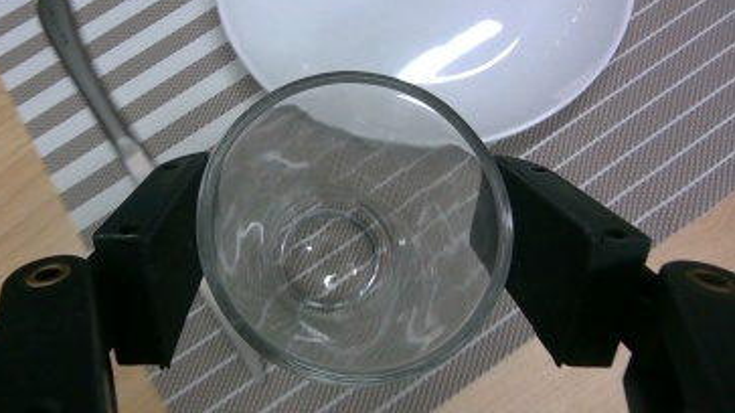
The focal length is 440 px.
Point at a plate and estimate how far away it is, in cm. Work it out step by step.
Pixel: (478, 13)
Endpoints: (227, 34), (622, 34)
Size in pixels = 622 - 227 = 395 px
True size ≈ 18.1 cm
Depth = focal length · true size / size in pixels = 440 · 18.1 / 395 = 20.2 cm
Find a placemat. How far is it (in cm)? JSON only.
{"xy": [636, 142], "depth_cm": 19.9}
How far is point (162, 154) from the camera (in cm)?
21.8
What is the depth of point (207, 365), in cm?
19.1
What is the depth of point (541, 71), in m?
0.201
